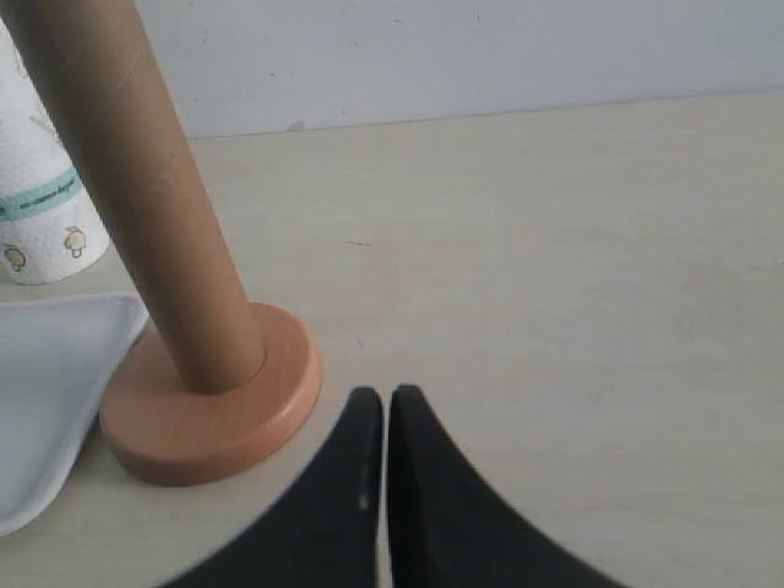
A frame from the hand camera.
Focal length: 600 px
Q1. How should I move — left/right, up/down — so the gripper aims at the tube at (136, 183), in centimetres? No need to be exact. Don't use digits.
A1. Eleven centimetres to the left and two centimetres up

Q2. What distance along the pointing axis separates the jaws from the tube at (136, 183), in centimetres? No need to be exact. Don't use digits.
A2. Fifteen centimetres

